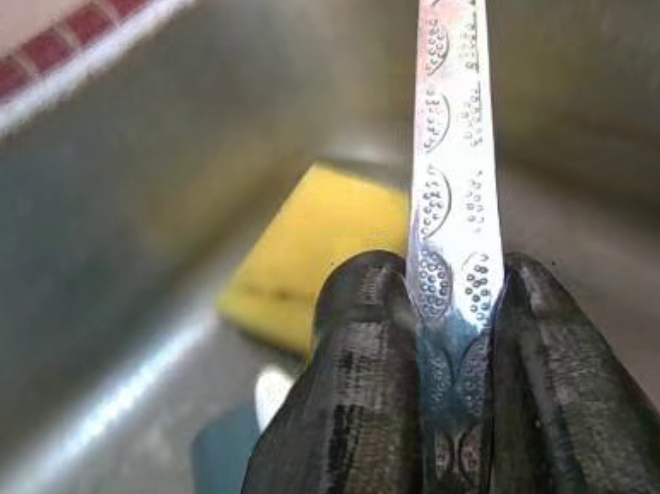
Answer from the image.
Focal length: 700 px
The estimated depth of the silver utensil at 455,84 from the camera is one hundred ten millimetres.
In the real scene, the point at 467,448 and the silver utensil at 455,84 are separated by fifty-eight millimetres, point to point.
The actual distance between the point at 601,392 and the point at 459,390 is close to twenty-three millimetres.
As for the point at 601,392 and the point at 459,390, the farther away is the point at 459,390.
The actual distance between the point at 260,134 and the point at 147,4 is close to seventy-nine millimetres.
